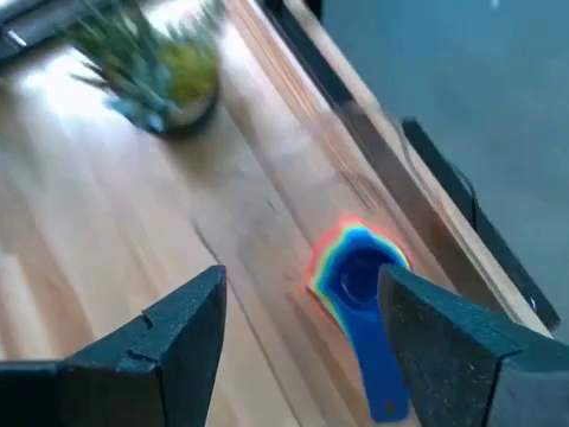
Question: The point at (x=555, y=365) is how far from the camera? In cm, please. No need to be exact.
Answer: 6 centimeters.

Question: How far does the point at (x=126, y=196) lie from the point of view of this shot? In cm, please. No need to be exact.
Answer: 39 centimeters.

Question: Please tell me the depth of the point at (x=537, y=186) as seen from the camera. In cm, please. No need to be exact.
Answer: 126 centimeters.

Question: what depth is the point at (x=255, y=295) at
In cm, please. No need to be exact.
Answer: 36 centimeters.

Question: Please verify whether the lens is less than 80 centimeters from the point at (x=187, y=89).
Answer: Yes.

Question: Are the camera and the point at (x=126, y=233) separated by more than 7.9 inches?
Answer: Yes.

